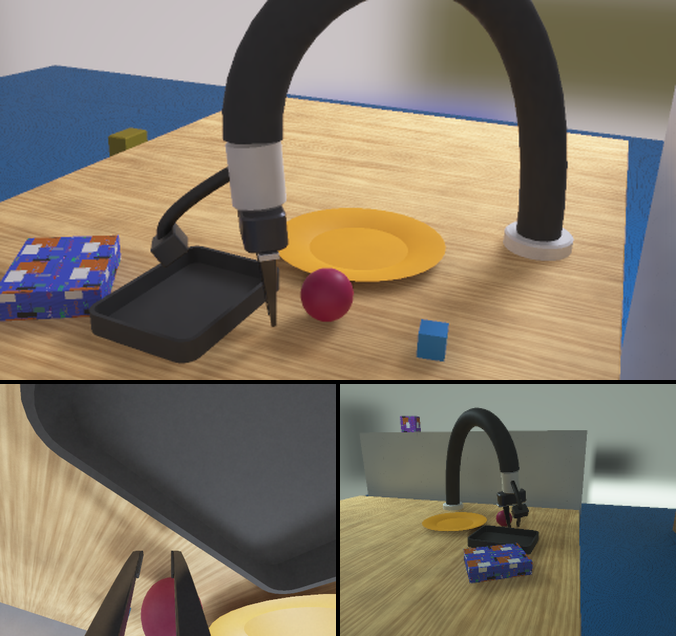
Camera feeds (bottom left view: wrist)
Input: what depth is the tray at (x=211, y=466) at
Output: 7.9 centimetres
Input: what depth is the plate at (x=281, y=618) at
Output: 16.6 centimetres
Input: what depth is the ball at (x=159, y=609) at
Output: 11.0 centimetres
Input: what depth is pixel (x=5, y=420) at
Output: 8.0 centimetres
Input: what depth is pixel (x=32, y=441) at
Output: 8.5 centimetres
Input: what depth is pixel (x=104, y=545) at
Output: 13.4 centimetres
